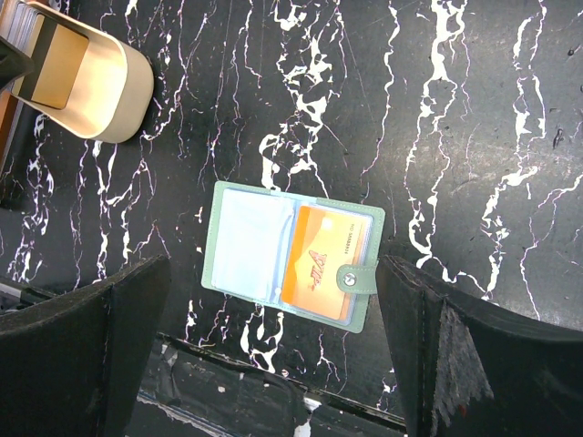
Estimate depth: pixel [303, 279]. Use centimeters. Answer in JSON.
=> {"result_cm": 30.4}
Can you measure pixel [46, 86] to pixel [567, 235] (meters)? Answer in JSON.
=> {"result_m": 0.505}
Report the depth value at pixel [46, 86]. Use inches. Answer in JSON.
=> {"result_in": 15.3}
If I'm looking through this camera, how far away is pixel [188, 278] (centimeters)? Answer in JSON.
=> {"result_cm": 36.0}
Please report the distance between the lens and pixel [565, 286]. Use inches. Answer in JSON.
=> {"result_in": 9.5}
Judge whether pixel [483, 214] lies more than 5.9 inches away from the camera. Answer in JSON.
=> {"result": true}
